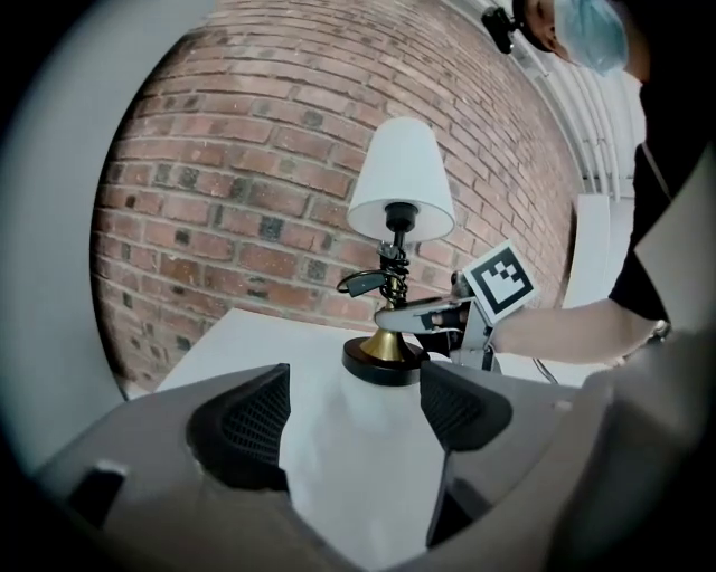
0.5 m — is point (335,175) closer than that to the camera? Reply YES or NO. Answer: YES
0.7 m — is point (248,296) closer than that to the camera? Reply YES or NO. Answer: YES
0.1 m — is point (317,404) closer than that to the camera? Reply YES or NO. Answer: NO
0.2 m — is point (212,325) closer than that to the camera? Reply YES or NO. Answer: NO
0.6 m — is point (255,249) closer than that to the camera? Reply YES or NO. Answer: YES
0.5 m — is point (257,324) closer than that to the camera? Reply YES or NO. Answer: YES
